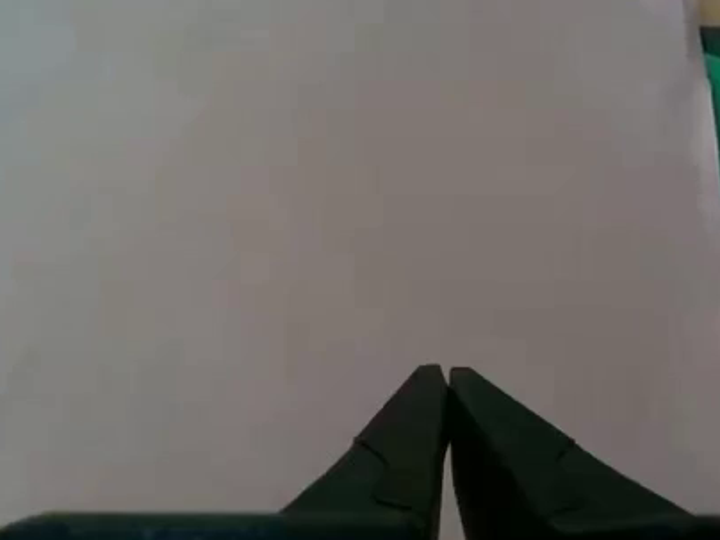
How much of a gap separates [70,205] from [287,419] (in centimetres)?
10.1

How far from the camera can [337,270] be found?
0.578ft

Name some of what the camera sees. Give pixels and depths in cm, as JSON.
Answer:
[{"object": "pink sheet", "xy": [259, 198], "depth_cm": 18.9}]

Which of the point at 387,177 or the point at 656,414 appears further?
the point at 387,177

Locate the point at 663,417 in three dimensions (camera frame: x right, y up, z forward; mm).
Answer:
(83, -40, 152)

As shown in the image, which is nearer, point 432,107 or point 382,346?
point 382,346

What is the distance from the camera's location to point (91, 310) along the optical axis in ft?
0.56

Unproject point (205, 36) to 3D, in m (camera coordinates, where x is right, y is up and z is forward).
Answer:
(-0.058, 0.088, 0.224)

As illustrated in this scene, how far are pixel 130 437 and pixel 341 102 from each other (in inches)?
5.08

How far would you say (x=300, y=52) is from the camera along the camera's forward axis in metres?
0.22

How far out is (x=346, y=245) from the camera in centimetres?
18.0

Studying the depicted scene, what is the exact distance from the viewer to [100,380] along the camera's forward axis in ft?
0.53

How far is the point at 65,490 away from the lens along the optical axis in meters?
0.15

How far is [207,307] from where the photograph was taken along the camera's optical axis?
171 millimetres

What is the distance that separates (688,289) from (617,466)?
0.06 m

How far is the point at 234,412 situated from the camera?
0.16 m

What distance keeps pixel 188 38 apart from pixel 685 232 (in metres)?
0.19

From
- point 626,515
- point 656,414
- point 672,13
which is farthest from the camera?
point 672,13
